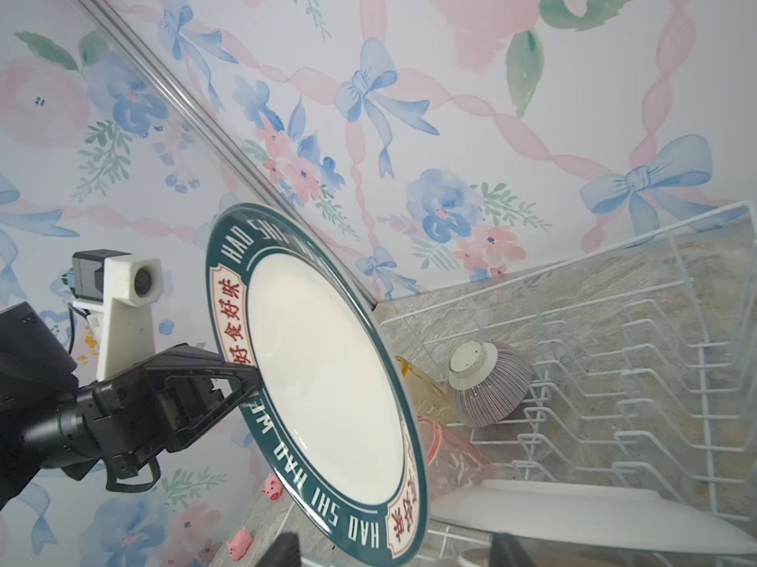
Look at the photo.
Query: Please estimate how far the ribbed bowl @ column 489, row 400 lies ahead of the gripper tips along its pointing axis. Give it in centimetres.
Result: 29.9 centimetres
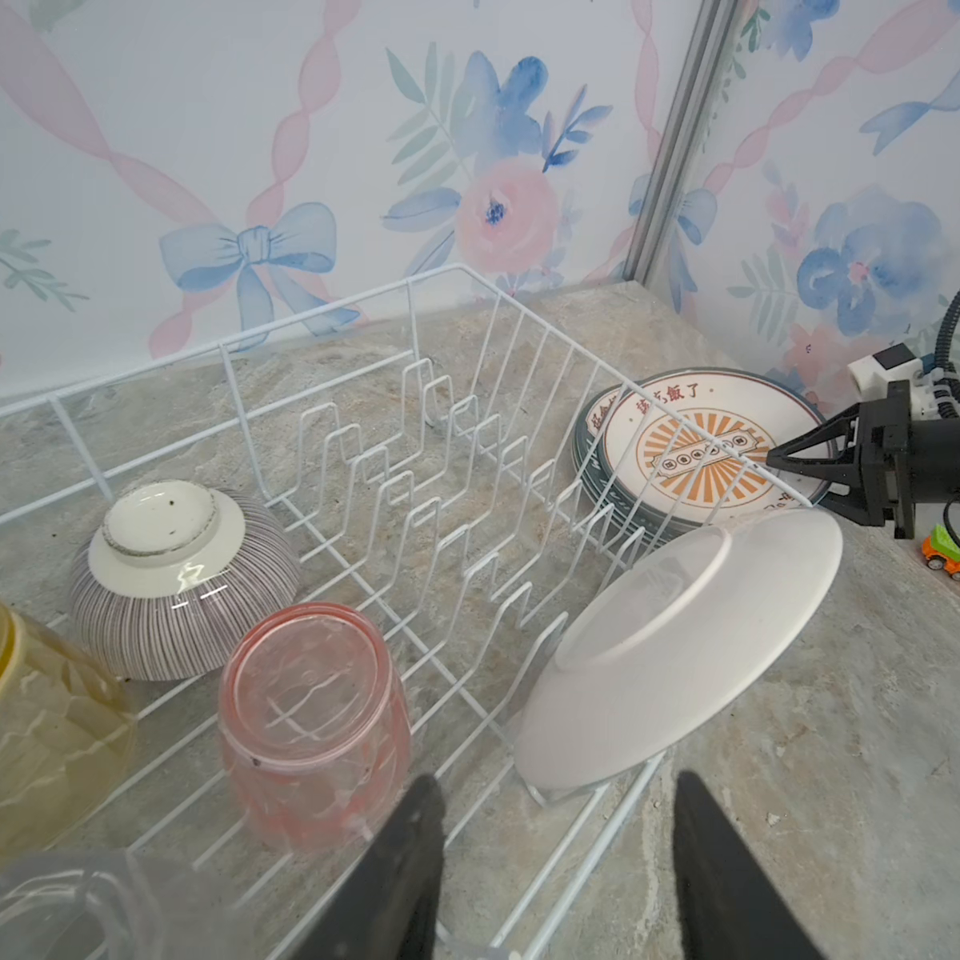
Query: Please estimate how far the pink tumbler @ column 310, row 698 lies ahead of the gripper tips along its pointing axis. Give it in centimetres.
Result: 9.4 centimetres
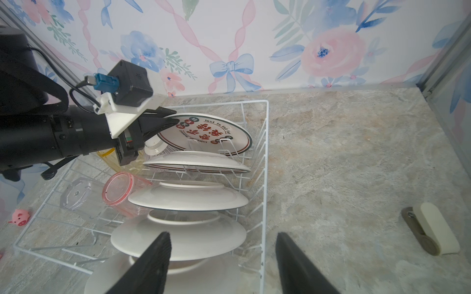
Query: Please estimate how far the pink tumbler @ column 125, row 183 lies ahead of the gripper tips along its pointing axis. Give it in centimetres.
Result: 19.5 centimetres
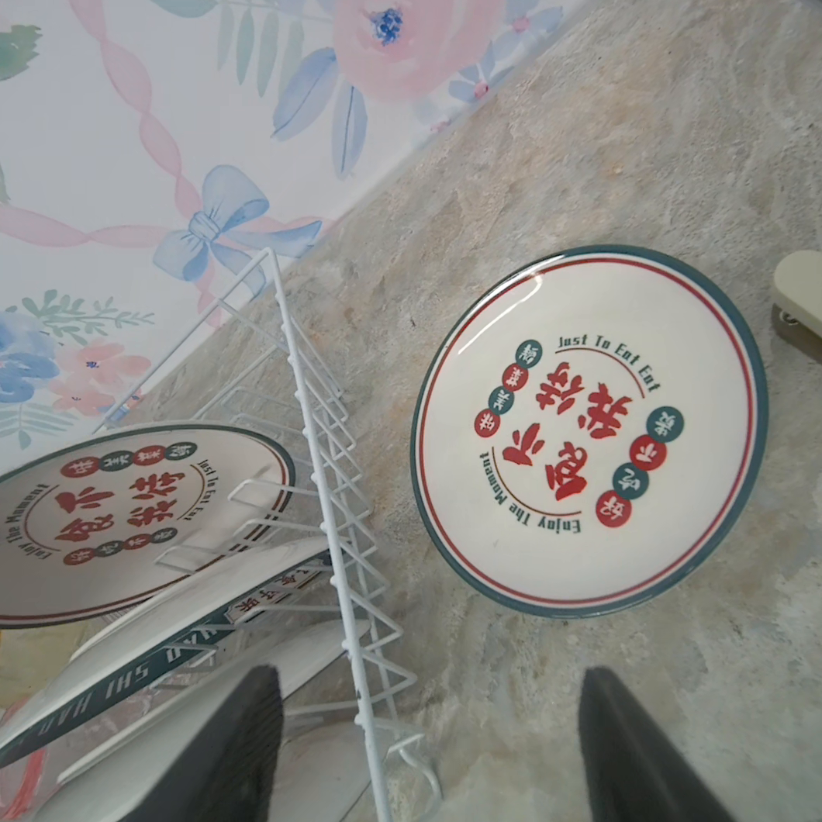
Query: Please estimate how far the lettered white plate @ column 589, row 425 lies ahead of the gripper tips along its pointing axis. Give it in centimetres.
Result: 19.4 centimetres
